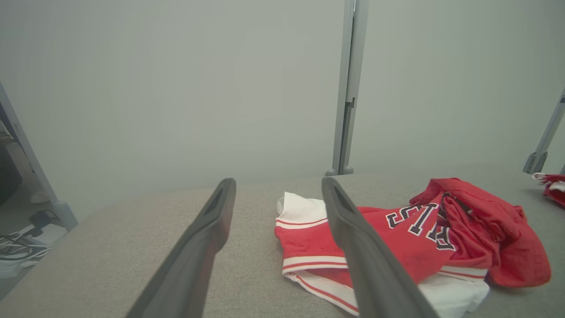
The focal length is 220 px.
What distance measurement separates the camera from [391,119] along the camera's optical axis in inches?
31.62

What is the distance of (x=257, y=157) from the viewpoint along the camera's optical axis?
77.4 cm

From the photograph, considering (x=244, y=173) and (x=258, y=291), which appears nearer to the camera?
(x=258, y=291)

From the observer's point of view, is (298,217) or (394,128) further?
(394,128)

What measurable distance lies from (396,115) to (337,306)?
0.76 metres

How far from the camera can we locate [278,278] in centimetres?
27.1

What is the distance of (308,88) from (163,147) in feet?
1.67

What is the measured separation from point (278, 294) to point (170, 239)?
19.9 cm

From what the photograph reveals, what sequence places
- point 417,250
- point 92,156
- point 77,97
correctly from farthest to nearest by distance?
point 92,156, point 77,97, point 417,250

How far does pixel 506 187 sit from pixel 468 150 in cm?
58.0

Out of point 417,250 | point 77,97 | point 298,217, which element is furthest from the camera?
point 77,97

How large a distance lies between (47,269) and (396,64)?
0.98m

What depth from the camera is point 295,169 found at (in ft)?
2.70

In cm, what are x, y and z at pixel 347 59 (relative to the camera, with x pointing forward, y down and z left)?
(69.1, -35.3, -20.8)

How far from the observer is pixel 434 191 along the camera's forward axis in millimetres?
322

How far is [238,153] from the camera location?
754 mm

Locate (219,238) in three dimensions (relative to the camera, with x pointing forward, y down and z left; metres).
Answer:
(0.079, 0.025, 0.023)

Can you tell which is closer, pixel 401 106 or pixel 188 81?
pixel 188 81

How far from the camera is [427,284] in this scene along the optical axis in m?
0.24

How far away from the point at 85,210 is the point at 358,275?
0.99 meters

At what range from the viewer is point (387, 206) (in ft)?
1.30

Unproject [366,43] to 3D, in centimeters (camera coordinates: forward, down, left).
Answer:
(68.0, -40.2, -26.8)

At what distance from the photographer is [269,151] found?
0.77 metres
